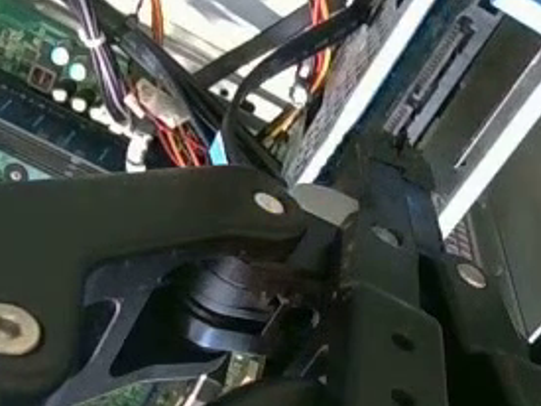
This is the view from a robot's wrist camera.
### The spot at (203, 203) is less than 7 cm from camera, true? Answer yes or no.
No

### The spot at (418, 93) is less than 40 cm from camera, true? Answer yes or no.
Yes

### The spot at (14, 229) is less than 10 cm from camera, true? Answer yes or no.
Yes

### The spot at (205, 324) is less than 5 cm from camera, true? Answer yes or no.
No

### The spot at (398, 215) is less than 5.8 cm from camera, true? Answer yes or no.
No

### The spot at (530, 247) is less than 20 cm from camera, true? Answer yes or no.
No

